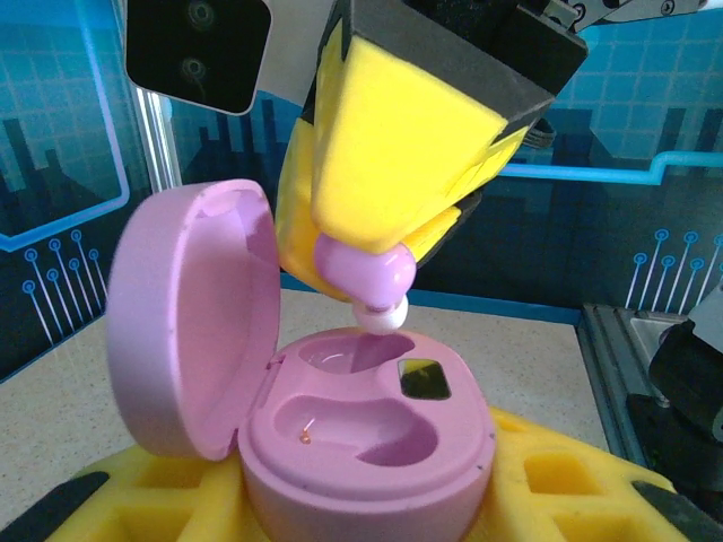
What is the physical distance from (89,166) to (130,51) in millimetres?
625

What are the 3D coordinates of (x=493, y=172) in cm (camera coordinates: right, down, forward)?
(3.4, -2.6, 11.5)

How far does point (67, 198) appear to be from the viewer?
62.8 cm

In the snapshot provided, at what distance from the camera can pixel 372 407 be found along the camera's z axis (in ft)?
0.222

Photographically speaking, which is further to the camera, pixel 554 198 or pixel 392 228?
pixel 554 198

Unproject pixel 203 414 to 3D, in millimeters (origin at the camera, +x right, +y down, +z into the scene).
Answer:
(-22, 20, 60)

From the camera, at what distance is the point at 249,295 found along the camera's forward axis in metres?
0.091

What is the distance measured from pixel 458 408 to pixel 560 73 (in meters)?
0.097

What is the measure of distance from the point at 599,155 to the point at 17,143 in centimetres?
76.5

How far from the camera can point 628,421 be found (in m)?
0.467

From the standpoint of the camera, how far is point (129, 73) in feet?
0.464

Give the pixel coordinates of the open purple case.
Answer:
(373, 463)

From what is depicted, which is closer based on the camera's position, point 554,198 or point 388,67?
point 388,67

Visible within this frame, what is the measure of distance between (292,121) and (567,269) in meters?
0.487

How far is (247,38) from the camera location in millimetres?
139

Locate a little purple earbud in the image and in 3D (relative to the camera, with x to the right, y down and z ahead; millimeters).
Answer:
[364, 271], at (1, 0, 83)

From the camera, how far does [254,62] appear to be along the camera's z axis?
0.144m

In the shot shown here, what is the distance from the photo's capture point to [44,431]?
46.8 centimetres
